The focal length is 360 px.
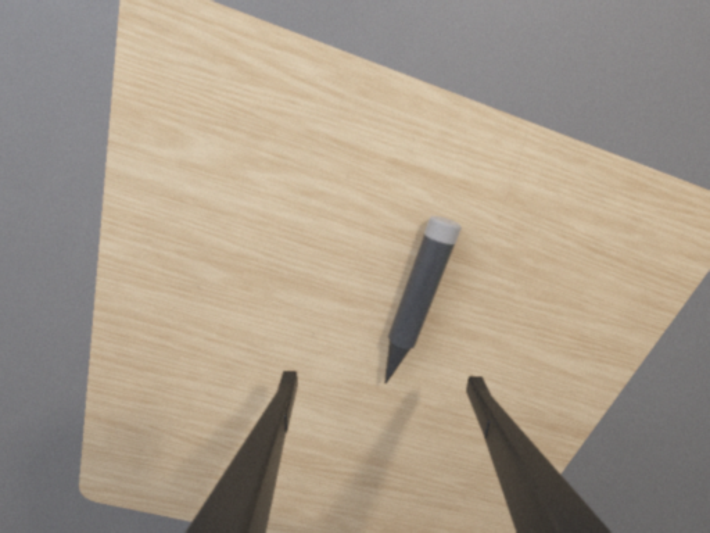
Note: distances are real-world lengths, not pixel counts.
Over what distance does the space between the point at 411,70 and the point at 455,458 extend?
25.0 centimetres

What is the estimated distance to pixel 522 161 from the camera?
0.608ft

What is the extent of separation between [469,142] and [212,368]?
200 mm

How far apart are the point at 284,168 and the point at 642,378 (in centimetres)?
25.9

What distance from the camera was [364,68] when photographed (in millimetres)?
170

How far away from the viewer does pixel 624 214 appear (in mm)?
196

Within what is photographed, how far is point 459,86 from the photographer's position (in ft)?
0.567

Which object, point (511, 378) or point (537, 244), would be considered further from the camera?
point (511, 378)

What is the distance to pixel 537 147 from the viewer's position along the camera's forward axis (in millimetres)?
183

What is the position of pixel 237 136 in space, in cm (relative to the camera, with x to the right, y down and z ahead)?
(-5.8, -6.4, 18.0)

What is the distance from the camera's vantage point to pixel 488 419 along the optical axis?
0.496 feet

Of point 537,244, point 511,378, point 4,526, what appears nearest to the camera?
point 537,244

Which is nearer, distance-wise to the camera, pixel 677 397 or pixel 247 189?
pixel 247 189

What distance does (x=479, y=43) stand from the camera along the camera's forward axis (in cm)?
16.7

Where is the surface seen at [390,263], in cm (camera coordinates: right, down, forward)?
(2.0, -0.2, 20.4)

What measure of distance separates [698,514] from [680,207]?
0.258m

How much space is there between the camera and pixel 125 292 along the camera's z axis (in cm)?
20.9
